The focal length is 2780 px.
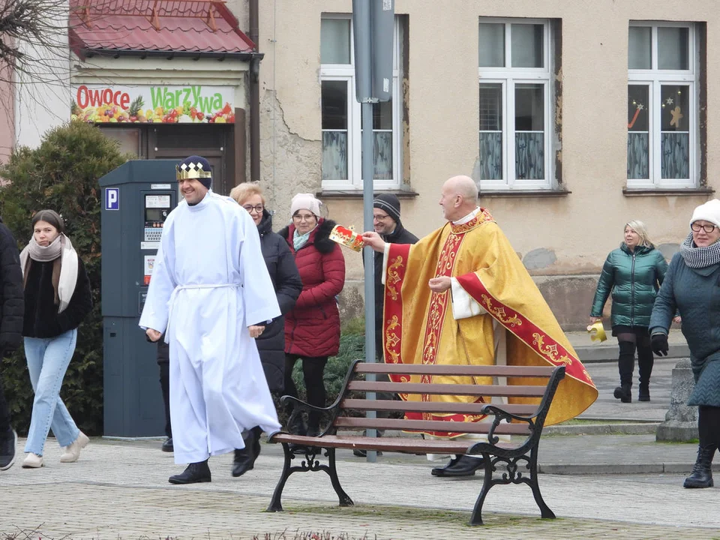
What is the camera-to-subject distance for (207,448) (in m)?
16.1

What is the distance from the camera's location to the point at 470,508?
14000 millimetres

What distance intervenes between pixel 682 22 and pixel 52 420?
26.7 metres

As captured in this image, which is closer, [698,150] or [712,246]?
[712,246]

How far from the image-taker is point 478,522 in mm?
12726

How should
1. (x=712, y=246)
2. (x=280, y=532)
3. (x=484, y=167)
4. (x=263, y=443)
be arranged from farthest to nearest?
(x=484, y=167) → (x=263, y=443) → (x=712, y=246) → (x=280, y=532)

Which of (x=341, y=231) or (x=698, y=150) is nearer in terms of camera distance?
(x=341, y=231)

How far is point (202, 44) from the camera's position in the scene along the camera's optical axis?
3769 cm

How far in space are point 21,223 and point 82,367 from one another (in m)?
1.31

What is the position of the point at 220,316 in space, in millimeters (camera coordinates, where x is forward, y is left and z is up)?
(16270, 814, -274)

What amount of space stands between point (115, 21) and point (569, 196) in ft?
27.4

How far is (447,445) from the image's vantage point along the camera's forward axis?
516 inches

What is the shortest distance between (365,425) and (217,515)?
125 centimetres

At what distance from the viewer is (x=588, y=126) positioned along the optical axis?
42643 millimetres

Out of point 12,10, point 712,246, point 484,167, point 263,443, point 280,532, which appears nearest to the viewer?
point 280,532

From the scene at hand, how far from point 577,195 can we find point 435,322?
2533 centimetres

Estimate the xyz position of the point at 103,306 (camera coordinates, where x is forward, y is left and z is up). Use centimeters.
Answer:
(2166, 200, -28)

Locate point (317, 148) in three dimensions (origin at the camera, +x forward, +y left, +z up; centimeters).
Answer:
(3992, 61, 175)

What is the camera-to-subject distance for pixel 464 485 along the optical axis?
16182mm

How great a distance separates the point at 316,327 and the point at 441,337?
224 cm

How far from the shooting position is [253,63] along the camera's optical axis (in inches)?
1517

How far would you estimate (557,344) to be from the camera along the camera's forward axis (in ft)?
54.1
